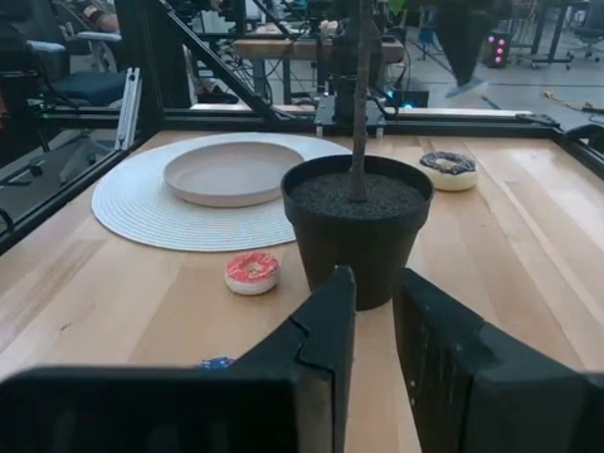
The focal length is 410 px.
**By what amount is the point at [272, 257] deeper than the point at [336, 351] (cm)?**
Around 31.1 cm.

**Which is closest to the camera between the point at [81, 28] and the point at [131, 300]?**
The point at [131, 300].

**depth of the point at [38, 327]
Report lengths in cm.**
Around 33.7 cm.

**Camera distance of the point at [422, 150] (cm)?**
Around 66.3 cm.

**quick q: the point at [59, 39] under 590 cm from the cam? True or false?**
True.

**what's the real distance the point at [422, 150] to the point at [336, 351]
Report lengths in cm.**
Around 64.6 cm.

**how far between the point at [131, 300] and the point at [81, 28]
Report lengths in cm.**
Around 313.3 cm.

